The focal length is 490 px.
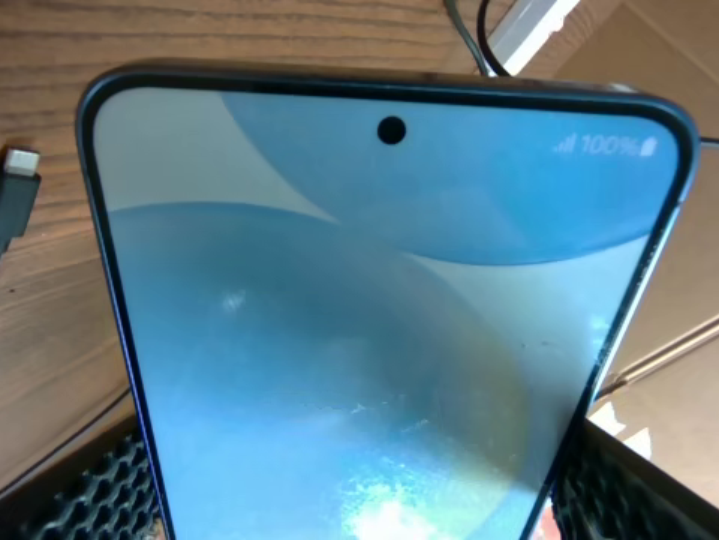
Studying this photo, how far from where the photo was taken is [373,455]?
0.083 metres

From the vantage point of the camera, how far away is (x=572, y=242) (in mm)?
65

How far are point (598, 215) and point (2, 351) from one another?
23.9 centimetres

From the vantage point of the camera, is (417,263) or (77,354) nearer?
(417,263)

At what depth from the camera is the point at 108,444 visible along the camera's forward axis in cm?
7.8

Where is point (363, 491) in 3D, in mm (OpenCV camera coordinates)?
(1, 40, 87)

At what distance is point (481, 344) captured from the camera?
0.073 meters

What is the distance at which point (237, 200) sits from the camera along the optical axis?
0.061m

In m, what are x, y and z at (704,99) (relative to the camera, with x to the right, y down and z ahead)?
(0.472, -0.233, 0.676)

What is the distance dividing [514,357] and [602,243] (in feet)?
0.068

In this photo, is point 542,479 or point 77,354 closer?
point 542,479

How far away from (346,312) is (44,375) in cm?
25.3

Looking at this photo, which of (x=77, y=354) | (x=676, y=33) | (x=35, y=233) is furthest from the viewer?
(x=676, y=33)

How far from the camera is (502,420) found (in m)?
0.079

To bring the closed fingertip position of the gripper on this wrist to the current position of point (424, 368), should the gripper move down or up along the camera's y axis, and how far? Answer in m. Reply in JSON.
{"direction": "up", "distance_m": 0.019}

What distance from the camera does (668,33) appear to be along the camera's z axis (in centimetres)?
67.4

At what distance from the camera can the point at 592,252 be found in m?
0.065

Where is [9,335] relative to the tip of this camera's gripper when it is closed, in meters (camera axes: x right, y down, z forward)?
(-0.144, -0.006, 0.105)

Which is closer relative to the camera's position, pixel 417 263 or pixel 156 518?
pixel 417 263

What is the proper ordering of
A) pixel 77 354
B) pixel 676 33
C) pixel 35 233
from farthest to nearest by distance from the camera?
1. pixel 676 33
2. pixel 77 354
3. pixel 35 233

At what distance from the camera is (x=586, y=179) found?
61 millimetres

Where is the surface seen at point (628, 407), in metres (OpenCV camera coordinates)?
(0.465, 0.237, 0.853)

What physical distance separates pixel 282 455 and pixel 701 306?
0.856 m

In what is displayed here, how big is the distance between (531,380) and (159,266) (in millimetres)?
57

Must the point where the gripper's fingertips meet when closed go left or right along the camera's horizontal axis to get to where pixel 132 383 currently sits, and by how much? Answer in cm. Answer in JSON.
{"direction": "left", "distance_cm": 3.1}

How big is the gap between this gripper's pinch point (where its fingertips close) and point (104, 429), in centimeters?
40.7

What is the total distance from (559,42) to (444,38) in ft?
1.122
